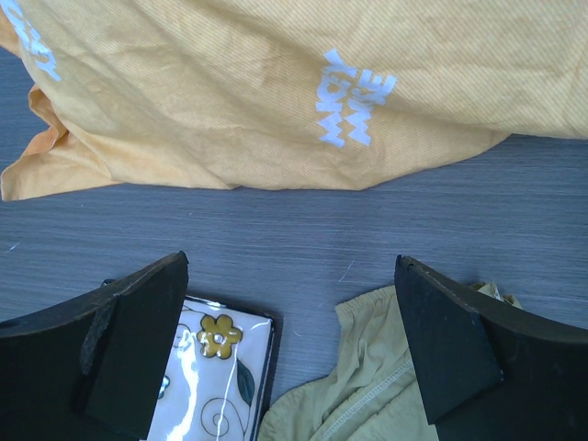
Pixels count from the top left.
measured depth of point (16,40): 40.1 centimeters
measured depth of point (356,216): 37.5 centimeters
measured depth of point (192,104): 32.6 centimeters
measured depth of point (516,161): 35.2 centimeters
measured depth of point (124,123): 38.4 centimeters
